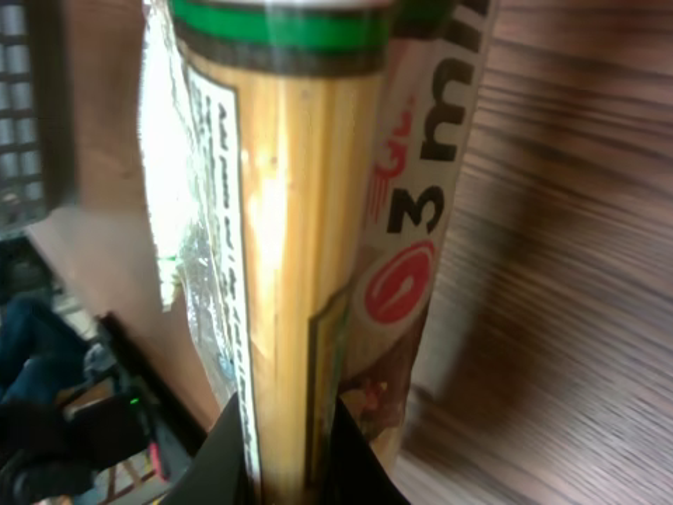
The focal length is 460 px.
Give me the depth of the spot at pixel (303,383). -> The distance from the camera to the spot at pixel (303,383) is 2.3 inches.
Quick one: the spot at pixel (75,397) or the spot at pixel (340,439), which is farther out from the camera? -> Between the spot at pixel (340,439) and the spot at pixel (75,397), the greater distance from the camera belongs to the spot at pixel (75,397).
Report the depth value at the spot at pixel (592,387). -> The estimated depth of the spot at pixel (592,387) from the camera is 7.1 inches.
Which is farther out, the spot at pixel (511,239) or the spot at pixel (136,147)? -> Depth comparison of the spot at pixel (511,239) and the spot at pixel (136,147): the farther is the spot at pixel (136,147).
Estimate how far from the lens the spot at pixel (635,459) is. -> The image puts the spot at pixel (635,459) at a depth of 6.9 inches.
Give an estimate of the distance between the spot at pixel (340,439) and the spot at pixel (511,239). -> The direct distance between the spot at pixel (340,439) and the spot at pixel (511,239) works out to 5.6 inches.
